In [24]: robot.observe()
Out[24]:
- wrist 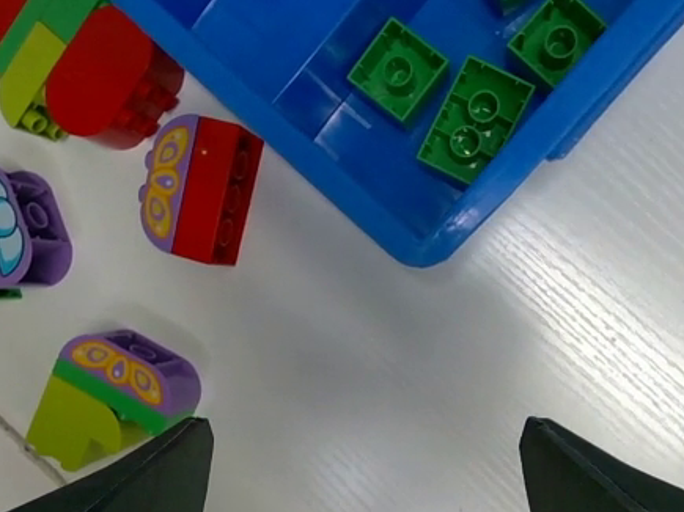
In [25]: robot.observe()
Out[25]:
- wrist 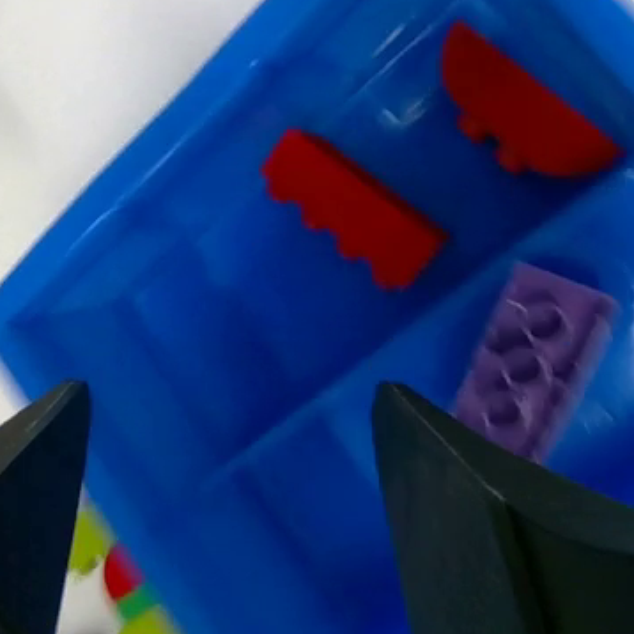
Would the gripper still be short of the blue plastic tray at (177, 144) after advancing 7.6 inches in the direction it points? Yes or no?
no
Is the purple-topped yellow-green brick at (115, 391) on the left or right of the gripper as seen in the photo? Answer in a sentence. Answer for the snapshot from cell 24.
The lateral correction needed for the purple-topped yellow-green brick at (115, 391) is to the left.
